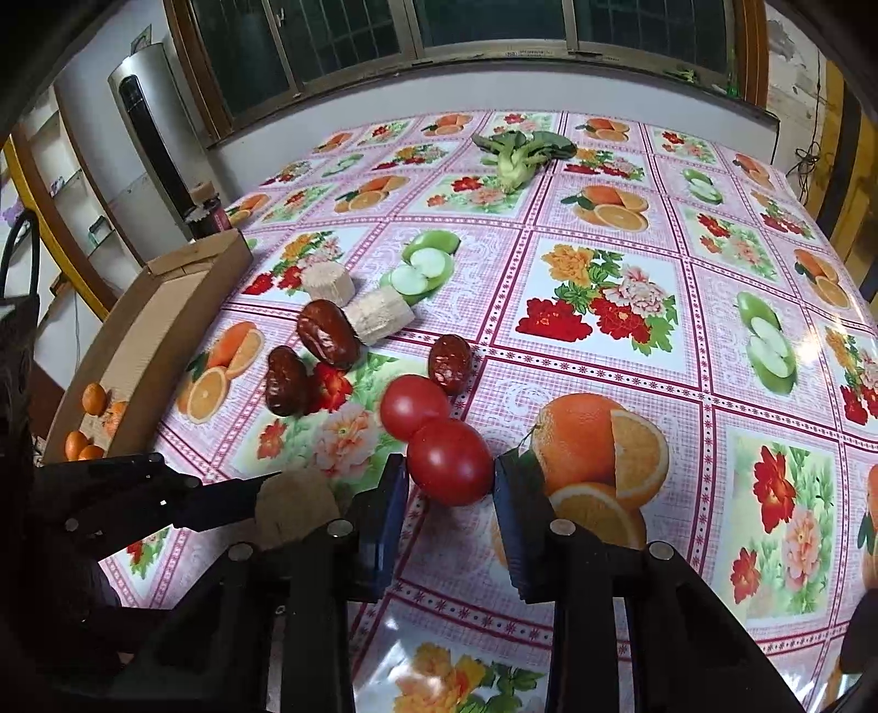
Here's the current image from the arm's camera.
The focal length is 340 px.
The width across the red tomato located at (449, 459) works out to 1.1in.
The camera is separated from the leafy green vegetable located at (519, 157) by 10.8in.
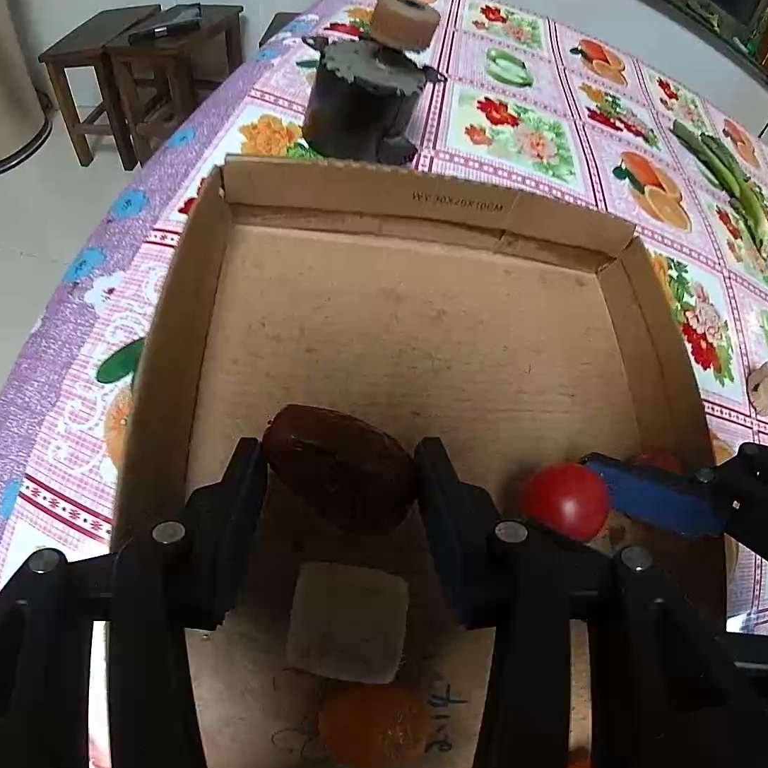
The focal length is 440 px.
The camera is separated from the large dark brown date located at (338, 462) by 4.1in.
